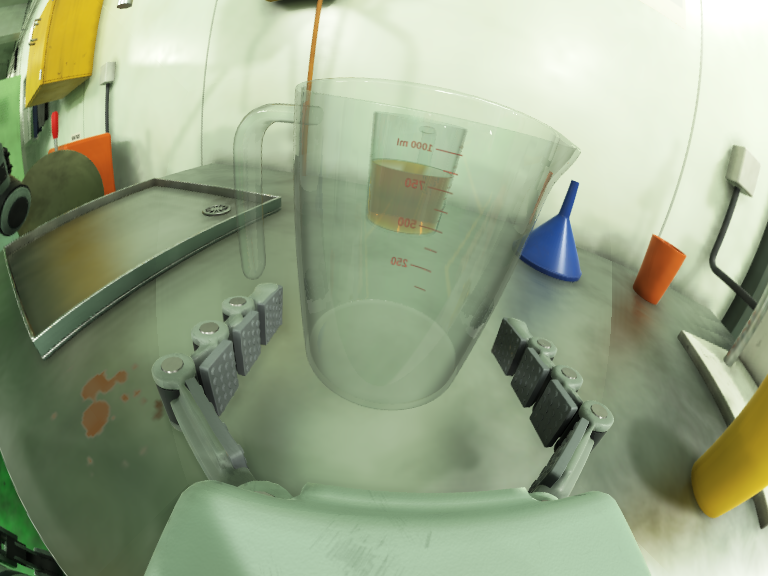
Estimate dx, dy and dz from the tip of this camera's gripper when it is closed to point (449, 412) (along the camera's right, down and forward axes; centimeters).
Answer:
(3.2, 5.3, 0.2)

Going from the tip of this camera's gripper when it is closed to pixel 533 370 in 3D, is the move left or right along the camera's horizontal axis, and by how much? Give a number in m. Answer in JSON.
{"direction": "right", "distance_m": 0.060}

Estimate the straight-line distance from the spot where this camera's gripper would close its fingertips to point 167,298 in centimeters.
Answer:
18.2

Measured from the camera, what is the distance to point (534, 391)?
10.8 centimetres

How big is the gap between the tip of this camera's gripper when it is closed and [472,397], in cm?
7.1

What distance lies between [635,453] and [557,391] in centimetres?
13.4

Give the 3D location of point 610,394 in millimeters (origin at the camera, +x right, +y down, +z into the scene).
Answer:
(179, 84, 170)

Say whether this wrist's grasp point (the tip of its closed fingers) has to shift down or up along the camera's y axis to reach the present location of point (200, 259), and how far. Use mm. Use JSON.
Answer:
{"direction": "up", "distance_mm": 45}

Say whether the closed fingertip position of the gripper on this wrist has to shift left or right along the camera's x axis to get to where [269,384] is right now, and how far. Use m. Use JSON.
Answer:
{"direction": "left", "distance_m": 0.069}

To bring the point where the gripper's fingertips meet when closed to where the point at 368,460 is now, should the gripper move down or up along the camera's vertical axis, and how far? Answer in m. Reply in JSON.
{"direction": "down", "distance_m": 0.064}

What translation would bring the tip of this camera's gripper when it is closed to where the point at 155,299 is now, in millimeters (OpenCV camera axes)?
(-188, -8, 34)

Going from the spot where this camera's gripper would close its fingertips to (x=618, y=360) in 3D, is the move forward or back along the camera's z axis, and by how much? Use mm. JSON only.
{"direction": "forward", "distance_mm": 58}

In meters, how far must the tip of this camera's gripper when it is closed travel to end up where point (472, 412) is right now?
0.07

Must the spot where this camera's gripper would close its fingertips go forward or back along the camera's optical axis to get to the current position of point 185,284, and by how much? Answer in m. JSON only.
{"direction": "forward", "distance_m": 0.058}

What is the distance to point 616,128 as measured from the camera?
35.8 cm

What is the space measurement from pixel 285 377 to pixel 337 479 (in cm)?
6.7

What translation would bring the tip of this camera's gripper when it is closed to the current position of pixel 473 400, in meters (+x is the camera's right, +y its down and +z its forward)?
(0.049, 0.050, 0.011)

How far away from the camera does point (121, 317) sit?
0.515 feet

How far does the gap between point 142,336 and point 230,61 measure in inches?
28.27

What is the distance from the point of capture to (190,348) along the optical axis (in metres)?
0.15
